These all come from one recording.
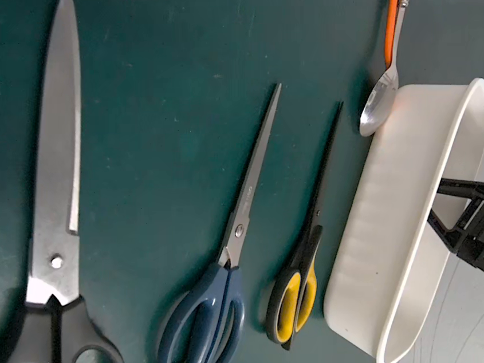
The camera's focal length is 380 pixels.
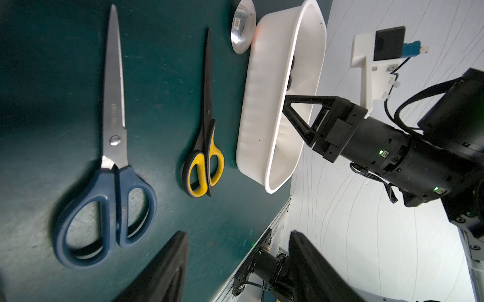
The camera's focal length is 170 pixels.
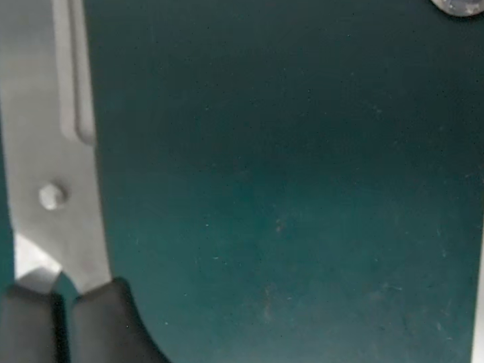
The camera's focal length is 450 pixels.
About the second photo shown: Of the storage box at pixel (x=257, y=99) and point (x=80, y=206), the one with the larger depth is the storage box at pixel (x=257, y=99).
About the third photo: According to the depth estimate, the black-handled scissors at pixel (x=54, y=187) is 9.2 centimeters from the camera.
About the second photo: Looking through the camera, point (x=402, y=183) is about 19.0 centimeters away.
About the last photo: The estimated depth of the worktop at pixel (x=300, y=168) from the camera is 22.5 centimeters.
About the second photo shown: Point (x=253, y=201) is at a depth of 37.7 centimeters.
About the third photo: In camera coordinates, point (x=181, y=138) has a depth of 25.6 centimeters.
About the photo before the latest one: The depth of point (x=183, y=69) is 15.3 centimeters.
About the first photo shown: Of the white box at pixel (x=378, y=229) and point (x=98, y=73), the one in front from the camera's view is point (x=98, y=73).
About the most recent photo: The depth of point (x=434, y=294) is 19.4 centimeters.
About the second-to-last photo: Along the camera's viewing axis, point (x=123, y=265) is 15.5 centimeters out.
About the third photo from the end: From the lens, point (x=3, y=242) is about 12.5 centimeters away.
